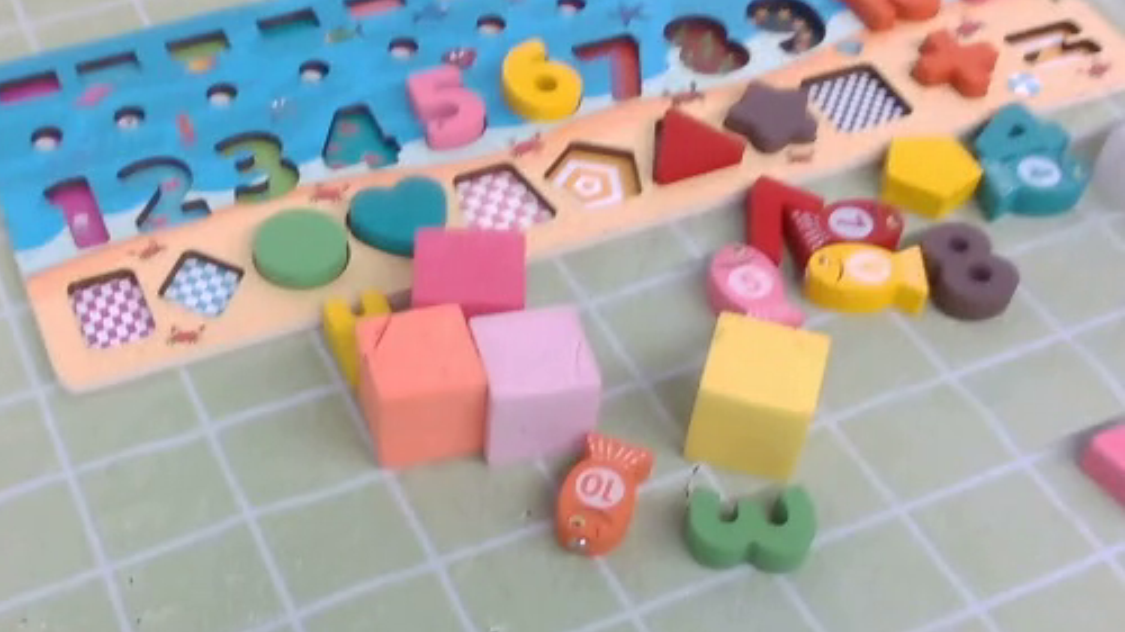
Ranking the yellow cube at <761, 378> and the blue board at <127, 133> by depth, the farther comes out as the blue board.
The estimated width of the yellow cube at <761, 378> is 34 mm.
